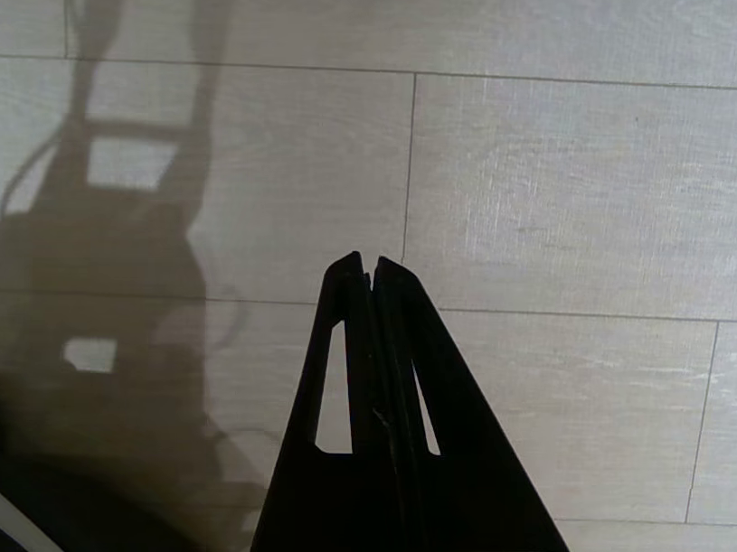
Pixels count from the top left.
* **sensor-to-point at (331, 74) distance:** 482 mm
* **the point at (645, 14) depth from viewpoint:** 496 mm
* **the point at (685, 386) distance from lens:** 550 mm
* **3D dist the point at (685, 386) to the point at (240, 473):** 416 mm
